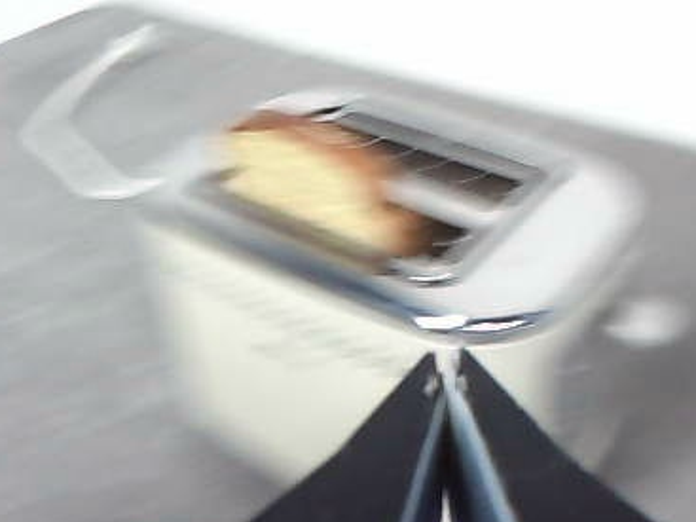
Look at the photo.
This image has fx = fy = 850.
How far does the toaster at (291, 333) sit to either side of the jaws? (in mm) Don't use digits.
seventy-seven millimetres to the left
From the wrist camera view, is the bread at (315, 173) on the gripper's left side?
yes
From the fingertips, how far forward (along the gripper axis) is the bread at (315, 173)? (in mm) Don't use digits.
two hundred seventy-five millimetres
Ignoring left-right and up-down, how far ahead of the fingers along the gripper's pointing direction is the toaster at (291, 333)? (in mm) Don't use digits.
two hundred sixty-five millimetres
